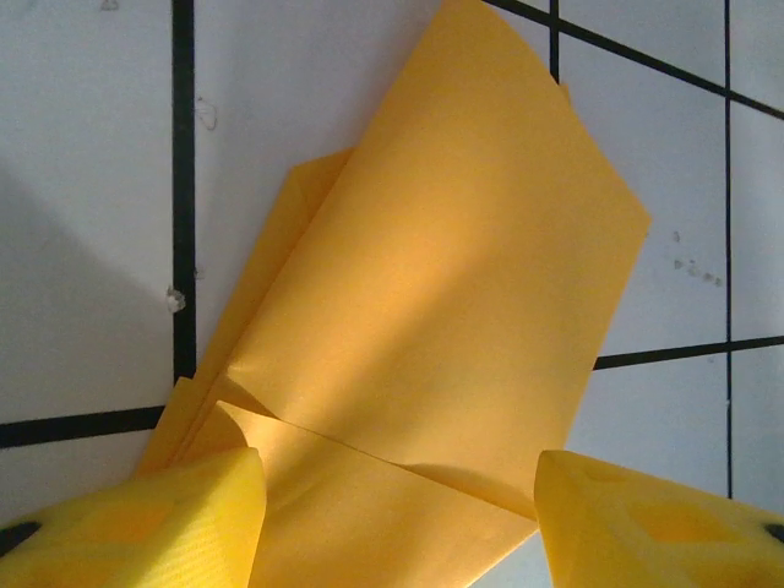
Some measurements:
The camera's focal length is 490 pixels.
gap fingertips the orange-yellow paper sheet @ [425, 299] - 3.9 centimeters
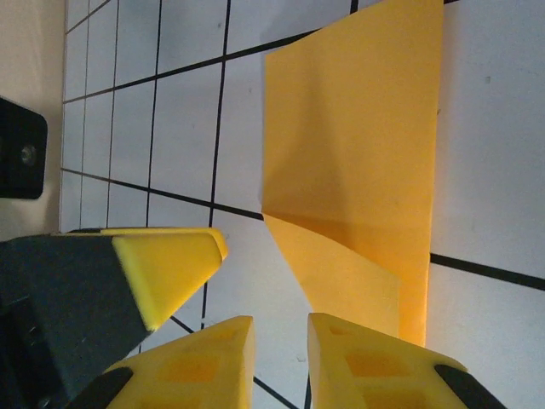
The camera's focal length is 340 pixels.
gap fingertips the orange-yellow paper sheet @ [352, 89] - 11.5 centimeters
